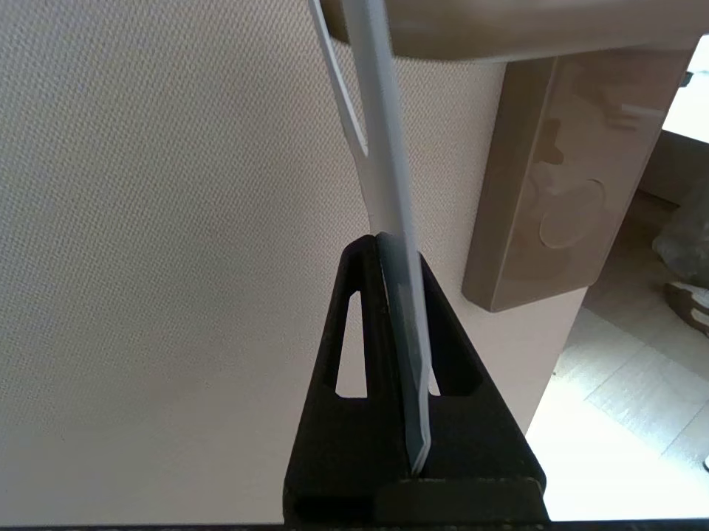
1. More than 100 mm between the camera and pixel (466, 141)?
yes
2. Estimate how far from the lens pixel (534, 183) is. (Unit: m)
0.194 m, roughly.
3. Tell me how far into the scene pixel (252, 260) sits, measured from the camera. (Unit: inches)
About 6.7 in.
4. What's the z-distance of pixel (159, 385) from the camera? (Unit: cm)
Looks like 18.4 cm.
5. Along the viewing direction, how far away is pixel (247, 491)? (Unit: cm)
It's 25.6 cm away.
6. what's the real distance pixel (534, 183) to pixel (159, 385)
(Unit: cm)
16.9 cm
